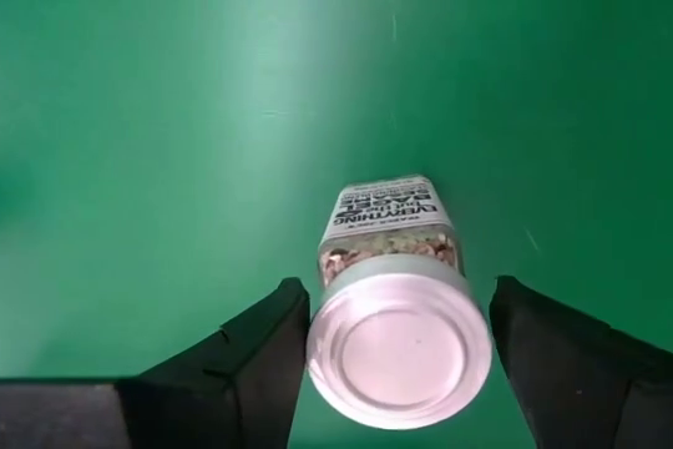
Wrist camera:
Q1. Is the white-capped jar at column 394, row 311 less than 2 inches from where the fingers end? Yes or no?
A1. Yes

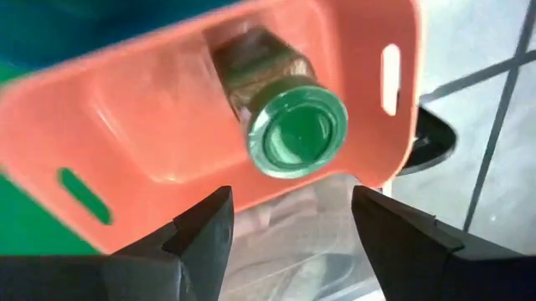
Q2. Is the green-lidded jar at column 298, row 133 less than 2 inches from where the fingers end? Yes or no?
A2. Yes

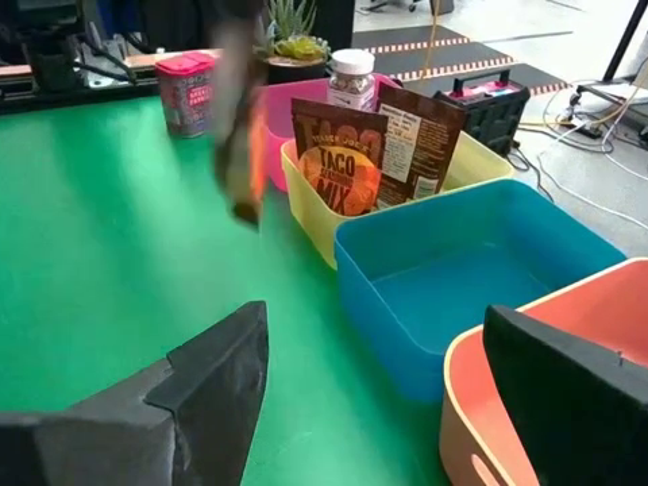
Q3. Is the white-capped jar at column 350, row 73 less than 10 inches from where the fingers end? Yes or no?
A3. No

